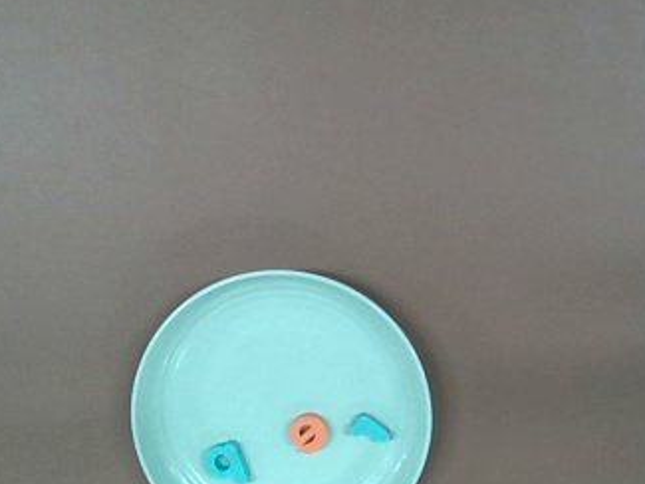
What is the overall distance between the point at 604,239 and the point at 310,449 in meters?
0.24

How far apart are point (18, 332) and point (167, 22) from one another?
0.768ft

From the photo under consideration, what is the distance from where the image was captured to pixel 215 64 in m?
0.50

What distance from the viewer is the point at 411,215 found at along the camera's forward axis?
0.50 m

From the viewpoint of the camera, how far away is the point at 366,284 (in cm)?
51.2

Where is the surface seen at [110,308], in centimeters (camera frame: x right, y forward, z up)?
(-14.4, 52.7, -4.5)

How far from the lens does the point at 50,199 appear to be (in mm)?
520

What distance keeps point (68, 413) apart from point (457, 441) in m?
0.27

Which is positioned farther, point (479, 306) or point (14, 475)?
point (14, 475)

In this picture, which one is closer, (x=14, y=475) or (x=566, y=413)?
(x=566, y=413)

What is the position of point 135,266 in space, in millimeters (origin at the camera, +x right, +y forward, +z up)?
(-125, 521, -17)

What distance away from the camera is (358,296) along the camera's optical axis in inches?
19.29

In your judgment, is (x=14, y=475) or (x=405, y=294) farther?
(x=14, y=475)

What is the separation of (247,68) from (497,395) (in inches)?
10.77

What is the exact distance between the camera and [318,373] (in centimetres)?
51.9

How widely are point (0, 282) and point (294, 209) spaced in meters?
0.21

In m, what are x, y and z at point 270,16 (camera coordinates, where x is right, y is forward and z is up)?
(-0.033, 0.494, 0.145)

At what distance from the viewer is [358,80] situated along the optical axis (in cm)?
49.6

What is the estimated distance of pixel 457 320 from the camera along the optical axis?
511 mm

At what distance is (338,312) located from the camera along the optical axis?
20.09 inches

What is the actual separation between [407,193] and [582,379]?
172mm
